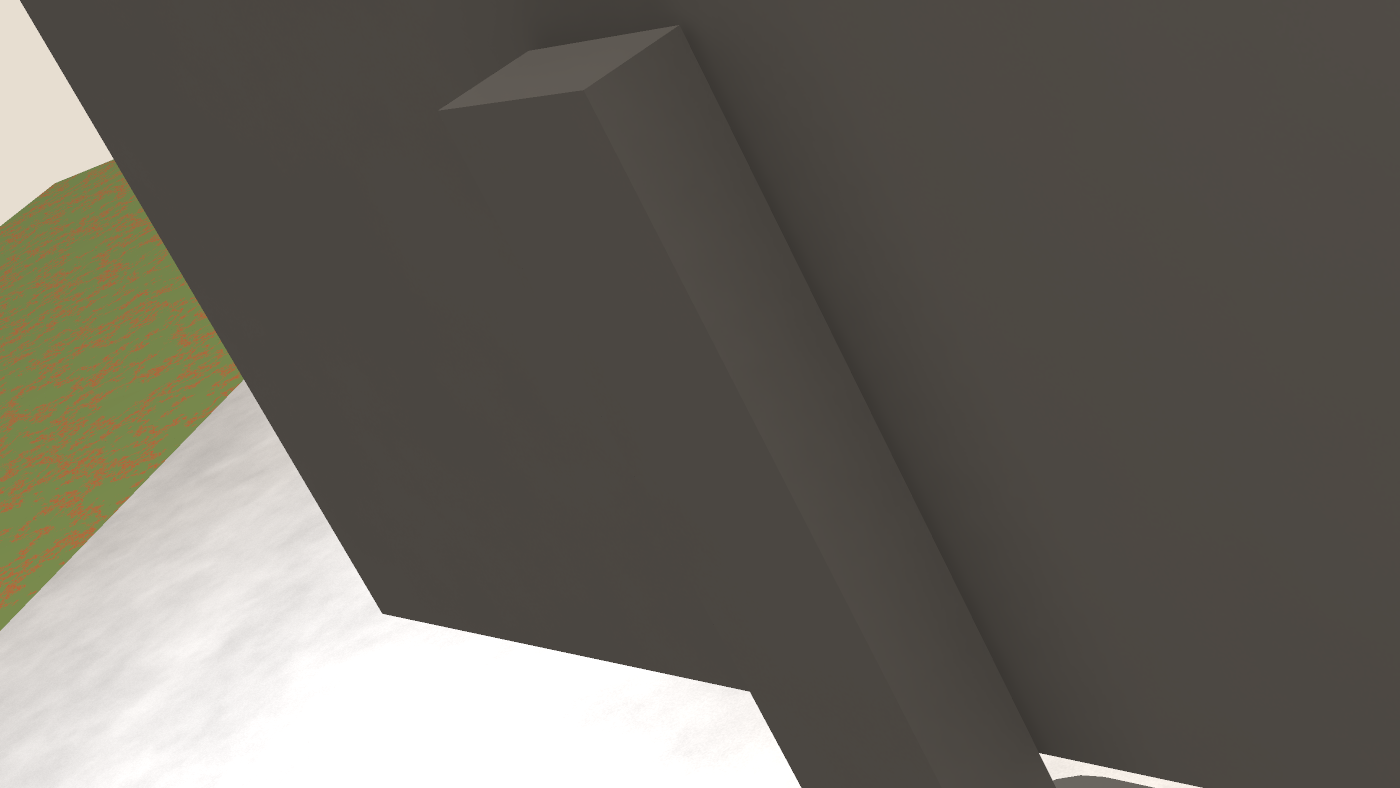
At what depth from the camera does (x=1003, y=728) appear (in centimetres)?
51.3

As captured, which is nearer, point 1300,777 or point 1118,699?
point 1300,777

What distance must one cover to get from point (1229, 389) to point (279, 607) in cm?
78.7

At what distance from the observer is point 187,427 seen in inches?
162.53

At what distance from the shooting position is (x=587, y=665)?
92.8cm

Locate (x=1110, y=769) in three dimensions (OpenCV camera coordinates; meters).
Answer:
(0.117, 0.107, 0.704)

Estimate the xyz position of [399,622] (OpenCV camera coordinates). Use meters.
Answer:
(-0.128, 0.097, 1.053)

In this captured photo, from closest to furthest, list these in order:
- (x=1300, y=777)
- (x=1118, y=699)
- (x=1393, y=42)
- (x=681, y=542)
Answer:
(x=1393, y=42), (x=1300, y=777), (x=1118, y=699), (x=681, y=542)

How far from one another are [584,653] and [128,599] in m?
0.636

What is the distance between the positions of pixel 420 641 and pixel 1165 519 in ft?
2.033

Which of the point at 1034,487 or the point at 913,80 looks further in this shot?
the point at 1034,487

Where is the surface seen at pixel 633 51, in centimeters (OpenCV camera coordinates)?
(-1.2, -6.4, 46.0)

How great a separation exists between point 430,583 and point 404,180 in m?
0.173

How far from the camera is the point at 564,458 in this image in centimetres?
60.9

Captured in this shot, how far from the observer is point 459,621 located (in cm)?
72.3

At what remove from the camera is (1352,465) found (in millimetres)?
397

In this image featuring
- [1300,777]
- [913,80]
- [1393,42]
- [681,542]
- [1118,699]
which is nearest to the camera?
[1393,42]

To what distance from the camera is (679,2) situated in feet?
1.512

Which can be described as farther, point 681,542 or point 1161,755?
point 681,542

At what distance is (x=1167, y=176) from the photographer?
0.390m

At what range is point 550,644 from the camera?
0.683 meters

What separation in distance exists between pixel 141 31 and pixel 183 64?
1.8 cm
